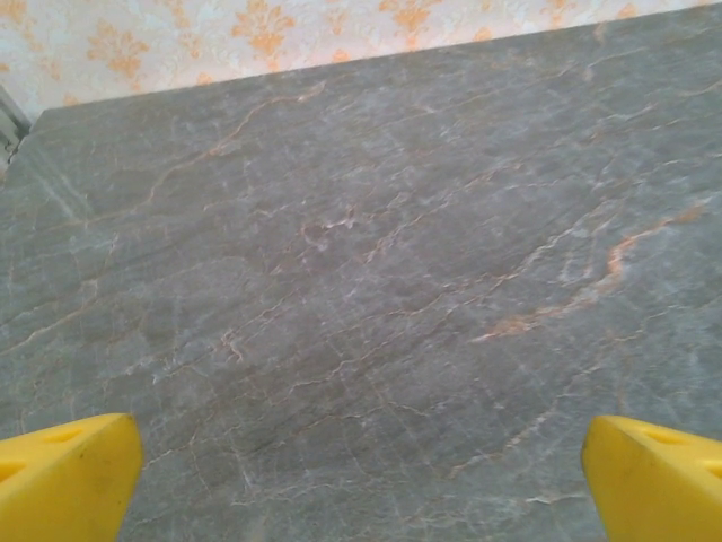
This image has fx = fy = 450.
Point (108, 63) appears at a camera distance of 43.4 centimetres.
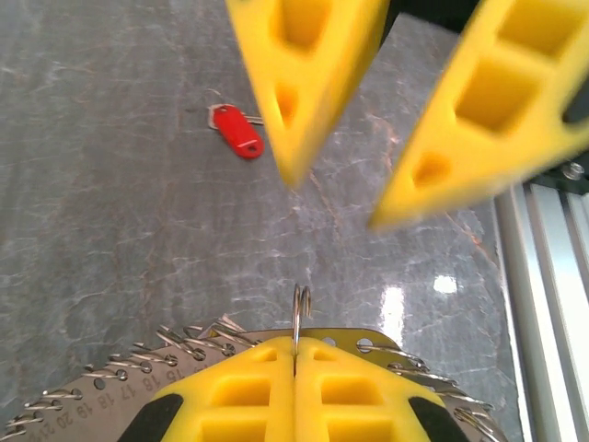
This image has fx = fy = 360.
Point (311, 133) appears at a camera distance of 7.3 centimetres.
